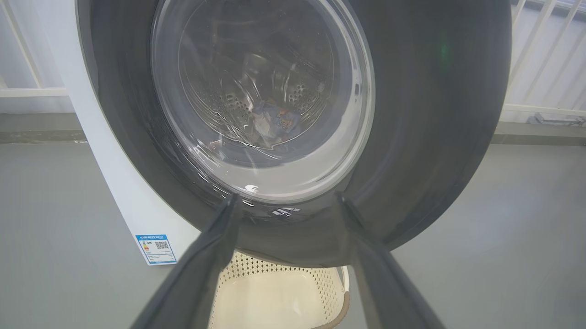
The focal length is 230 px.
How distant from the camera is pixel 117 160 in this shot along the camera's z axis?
0.383 m

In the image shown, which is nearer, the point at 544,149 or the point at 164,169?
the point at 164,169

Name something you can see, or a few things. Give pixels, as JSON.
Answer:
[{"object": "door glass", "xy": [260, 104]}]

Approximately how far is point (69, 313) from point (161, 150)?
1.499 ft

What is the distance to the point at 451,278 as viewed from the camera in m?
0.568

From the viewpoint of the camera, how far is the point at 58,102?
0.891 metres

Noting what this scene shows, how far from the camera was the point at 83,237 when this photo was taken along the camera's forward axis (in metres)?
0.610

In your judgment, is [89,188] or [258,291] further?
[89,188]

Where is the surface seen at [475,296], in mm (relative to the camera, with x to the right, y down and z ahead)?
(445, 332, 524)

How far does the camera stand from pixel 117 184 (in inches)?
16.10

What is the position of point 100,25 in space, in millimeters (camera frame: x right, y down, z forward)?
(-234, -164, 256)

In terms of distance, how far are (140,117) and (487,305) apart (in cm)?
82.6

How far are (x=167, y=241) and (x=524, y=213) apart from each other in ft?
3.952

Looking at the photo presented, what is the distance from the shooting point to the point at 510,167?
1.105 metres

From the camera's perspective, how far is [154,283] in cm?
52.6

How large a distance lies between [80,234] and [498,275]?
1171 millimetres

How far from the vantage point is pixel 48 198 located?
0.676 meters

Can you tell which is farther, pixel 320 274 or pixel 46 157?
pixel 46 157
